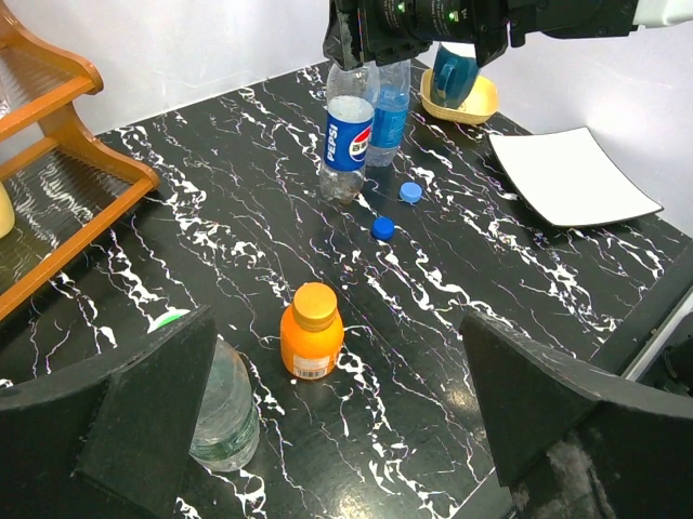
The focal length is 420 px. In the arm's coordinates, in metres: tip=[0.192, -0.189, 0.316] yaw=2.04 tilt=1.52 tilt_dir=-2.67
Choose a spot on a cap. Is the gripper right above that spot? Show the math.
Cap: pixel (383, 226)
Going straight down, the gripper lands at: (309, 482)
Gap right in the picture ≈ 0.081 m
Gap up in the picture ≈ 0.322 m
Picture right, in the arm's axes = (cos(yaw), sin(yaw)) = (cos(2.04), sin(2.04)) = (-0.452, 0.892)
Picture up, in the arm's axes = (-sin(yaw), cos(yaw)) = (-0.892, -0.452)
Move = gap right · picture right + gap up · picture up = 0.081 · (-0.452, 0.892) + 0.322 · (-0.892, -0.452) = (-0.324, -0.073) m
Target = tip + move = (0.192, -0.189) + (-0.324, -0.073) = (-0.132, -0.262) m
Length of the move = √((-0.324)² + (-0.073)²) = 0.332 m
Lined up (within 0.02 m)? 0.332 ≥ 0.02, so no
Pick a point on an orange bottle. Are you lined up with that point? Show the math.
Orange bottle: pixel (311, 323)
Going straight down, the gripper lands at: (309, 482)
Gap right in the picture ≈ -0.010 m
Gap up in the picture ≈ 0.109 m
Picture right, in the arm's axes = (cos(yaw), sin(yaw)) = (cos(2.04), sin(2.04)) = (-0.452, 0.892)
Picture up, in the arm's axes = (-sin(yaw), cos(yaw)) = (-0.892, -0.452)
Move = gap right · picture right + gap up · picture up = -0.010 · (-0.452, 0.892) + 0.109 · (-0.892, -0.452) = (-0.093, -0.058) m
Target = tip + move = (0.192, -0.189) + (-0.093, -0.058) = (0.099, -0.247) m
Length of the move = √((-0.093)² + (-0.058)²) = 0.110 m
Lined up (within 0.02 m)? 0.110 ≥ 0.02, so no
